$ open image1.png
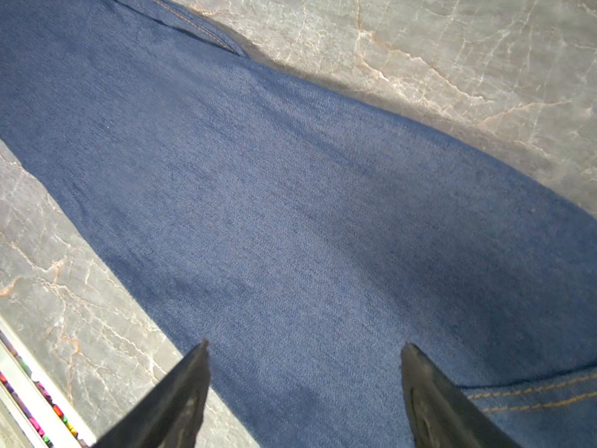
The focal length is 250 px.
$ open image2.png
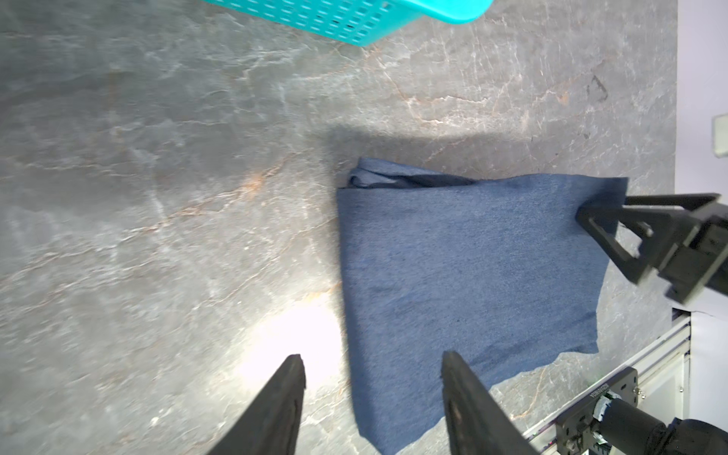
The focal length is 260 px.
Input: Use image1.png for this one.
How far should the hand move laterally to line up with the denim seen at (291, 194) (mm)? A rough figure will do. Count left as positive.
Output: +6
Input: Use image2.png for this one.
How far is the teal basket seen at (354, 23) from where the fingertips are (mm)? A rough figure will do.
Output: 200
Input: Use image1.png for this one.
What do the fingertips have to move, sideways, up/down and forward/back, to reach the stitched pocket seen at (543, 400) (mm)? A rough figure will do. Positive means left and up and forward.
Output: -148, -74, +26
